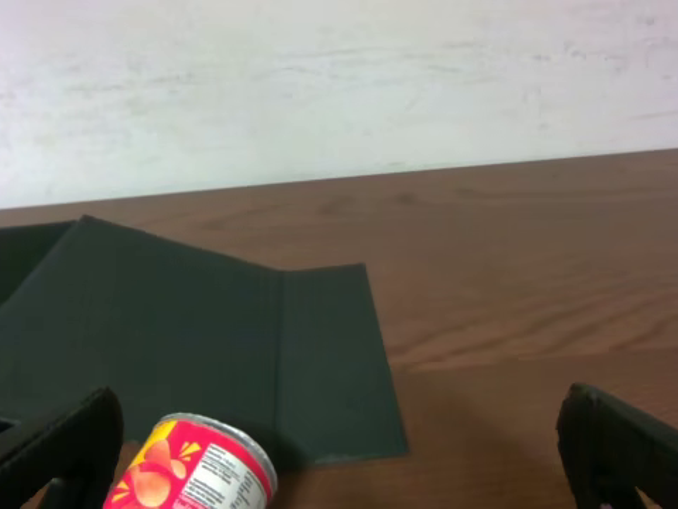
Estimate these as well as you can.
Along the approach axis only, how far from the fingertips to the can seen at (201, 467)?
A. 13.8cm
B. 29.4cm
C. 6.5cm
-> C
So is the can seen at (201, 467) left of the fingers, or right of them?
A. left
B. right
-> A
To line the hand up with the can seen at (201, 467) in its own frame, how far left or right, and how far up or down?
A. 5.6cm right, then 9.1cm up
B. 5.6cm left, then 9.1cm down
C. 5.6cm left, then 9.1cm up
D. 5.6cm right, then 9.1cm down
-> B
